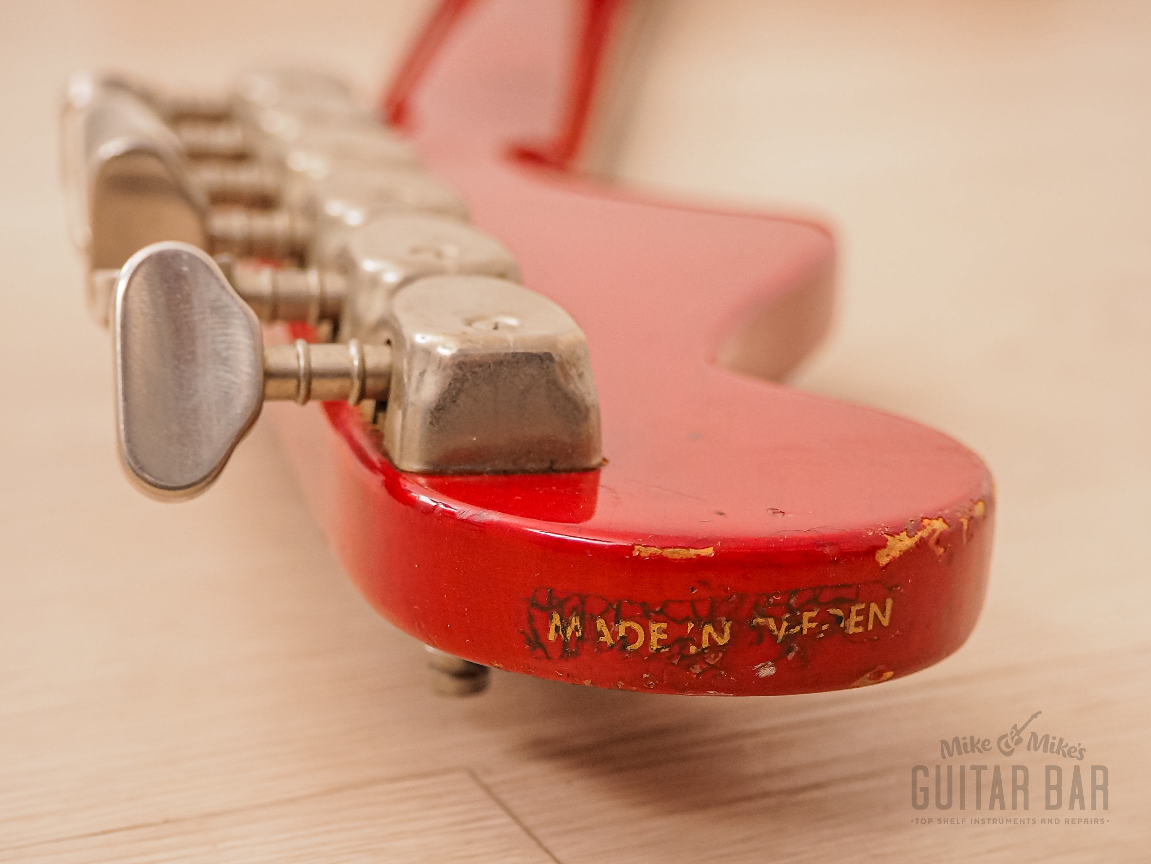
gripper aperture needed for the tuner housing near (487, 382)? -> Approx. 0.018 meters.
What's the actual width across the tuner shaft near (326, 371)? -> Approx. 0.005 meters.
how big is the tuner shaft near (326, 371) lengthwise -> Approx. 0.011 meters.
Measure the tuning machine near (426, 373) for me, longest side. -> Approx. 0.042 meters.
